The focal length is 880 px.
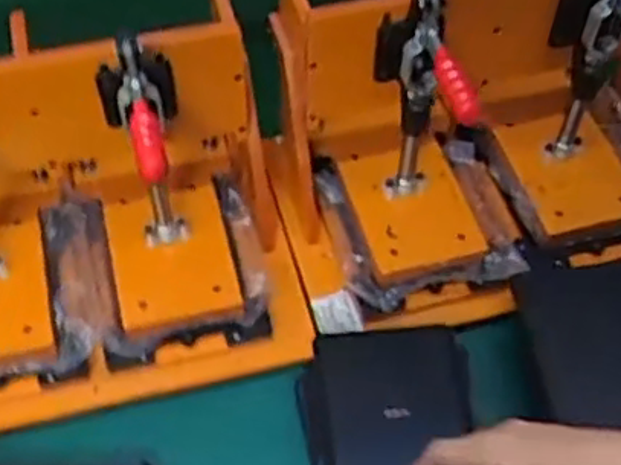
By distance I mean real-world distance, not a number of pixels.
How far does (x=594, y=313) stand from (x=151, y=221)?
40.7cm

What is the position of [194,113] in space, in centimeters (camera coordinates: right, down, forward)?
(-9.3, -9.5, 71.1)

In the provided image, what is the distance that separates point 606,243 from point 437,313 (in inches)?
6.70

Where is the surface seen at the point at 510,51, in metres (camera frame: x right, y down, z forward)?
(0.166, -0.151, 0.739)

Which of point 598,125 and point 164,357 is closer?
point 164,357

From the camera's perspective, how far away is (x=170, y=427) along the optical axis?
75.5 cm

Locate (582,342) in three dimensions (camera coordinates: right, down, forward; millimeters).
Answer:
(245, 99, 790)

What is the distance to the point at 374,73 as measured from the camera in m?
0.724

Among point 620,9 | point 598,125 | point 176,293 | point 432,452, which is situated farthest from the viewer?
point 598,125

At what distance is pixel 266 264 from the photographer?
32.35 inches

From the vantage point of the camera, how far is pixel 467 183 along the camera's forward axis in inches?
32.49

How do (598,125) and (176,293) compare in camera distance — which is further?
(598,125)

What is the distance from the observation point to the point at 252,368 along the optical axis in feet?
2.513

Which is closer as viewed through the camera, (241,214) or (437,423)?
(437,423)

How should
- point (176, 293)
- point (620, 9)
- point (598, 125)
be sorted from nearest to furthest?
point (620, 9) → point (176, 293) → point (598, 125)

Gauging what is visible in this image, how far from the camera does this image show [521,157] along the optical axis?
83.4 cm

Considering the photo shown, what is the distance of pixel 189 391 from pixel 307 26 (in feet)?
1.057

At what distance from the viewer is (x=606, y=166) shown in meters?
0.821

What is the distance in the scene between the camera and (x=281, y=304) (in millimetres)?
783

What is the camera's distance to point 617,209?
0.798m

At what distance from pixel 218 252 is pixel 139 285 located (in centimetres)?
7.4

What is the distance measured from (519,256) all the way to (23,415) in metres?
0.449

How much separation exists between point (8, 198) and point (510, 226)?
18.36 inches
